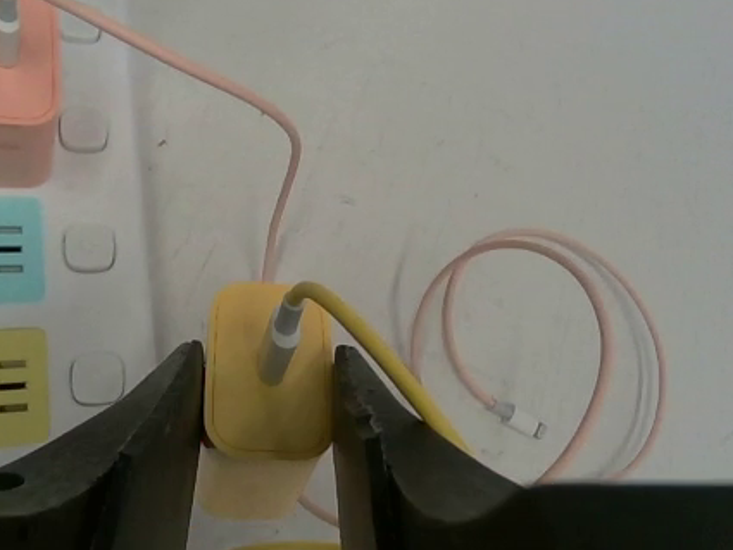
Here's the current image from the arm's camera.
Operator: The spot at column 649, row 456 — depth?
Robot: 32.7 cm
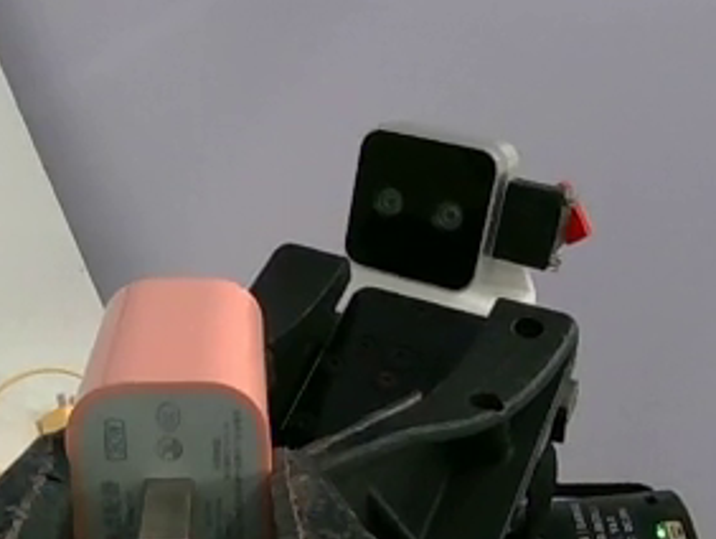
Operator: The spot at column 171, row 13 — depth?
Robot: 80.2 cm
